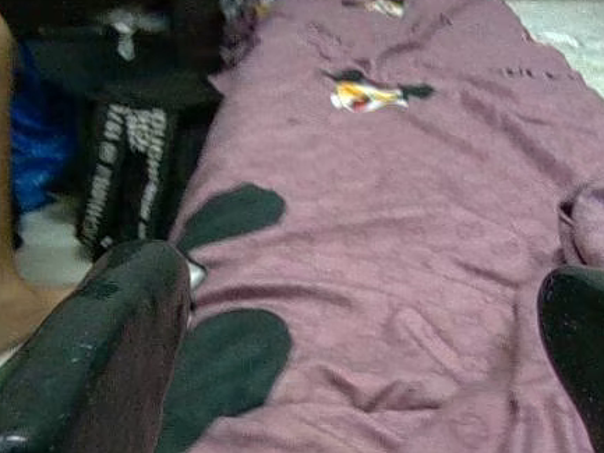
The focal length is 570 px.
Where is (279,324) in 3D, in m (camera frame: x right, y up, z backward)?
(-0.012, -0.051, -0.298)

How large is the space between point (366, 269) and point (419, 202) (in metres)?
0.09

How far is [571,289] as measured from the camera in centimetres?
9.0

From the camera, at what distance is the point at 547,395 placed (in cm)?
20.1

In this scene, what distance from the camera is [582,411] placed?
3.52 inches

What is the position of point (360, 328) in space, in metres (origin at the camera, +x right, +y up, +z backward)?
(0.030, -0.052, -0.285)

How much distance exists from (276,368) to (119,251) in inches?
7.31

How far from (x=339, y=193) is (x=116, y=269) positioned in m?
0.35

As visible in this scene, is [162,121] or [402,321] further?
[162,121]

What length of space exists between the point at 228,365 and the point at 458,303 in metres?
0.12

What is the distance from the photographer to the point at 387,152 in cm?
49.9

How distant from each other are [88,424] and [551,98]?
2.186 ft

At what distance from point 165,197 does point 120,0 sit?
33.8 centimetres

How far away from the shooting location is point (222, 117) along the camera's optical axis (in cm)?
64.4

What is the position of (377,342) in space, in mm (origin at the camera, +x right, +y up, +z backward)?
(37, -57, -274)

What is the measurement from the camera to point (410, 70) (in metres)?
0.72

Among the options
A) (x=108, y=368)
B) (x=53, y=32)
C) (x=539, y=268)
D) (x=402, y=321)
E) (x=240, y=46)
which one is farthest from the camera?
(x=240, y=46)

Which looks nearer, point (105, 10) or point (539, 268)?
point (539, 268)

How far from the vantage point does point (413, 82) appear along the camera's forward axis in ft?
2.25

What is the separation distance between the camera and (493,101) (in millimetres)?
619

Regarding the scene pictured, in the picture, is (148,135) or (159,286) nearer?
(159,286)

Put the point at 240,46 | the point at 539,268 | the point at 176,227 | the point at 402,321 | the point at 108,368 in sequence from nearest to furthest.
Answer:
the point at 108,368 → the point at 402,321 → the point at 539,268 → the point at 176,227 → the point at 240,46

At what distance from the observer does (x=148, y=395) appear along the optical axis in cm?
8.2
